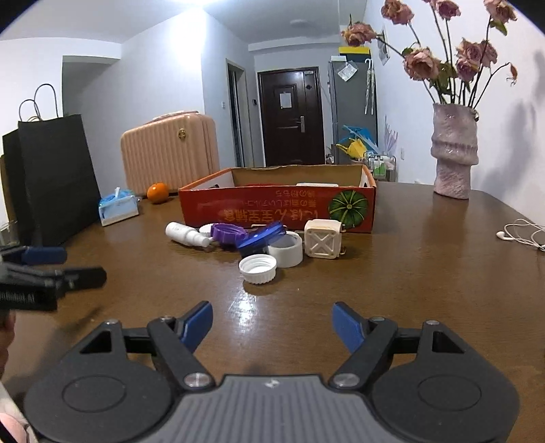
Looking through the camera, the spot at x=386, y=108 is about 207 cm away.
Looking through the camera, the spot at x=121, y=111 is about 276 cm away.
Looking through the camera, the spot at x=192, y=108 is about 260 cm away.
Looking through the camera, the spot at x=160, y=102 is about 262 cm away.
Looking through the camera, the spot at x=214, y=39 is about 251 cm away.
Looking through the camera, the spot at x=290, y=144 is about 470 cm away.
